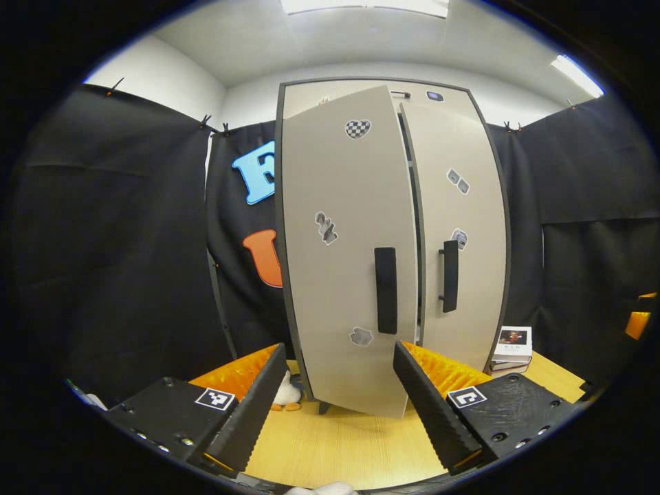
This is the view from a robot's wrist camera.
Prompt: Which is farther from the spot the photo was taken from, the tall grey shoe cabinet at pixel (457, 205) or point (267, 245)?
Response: point (267, 245)

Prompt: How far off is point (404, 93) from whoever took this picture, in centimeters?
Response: 39.6 cm

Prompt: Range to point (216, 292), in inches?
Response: 41.3 in

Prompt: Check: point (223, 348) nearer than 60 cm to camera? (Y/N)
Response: N

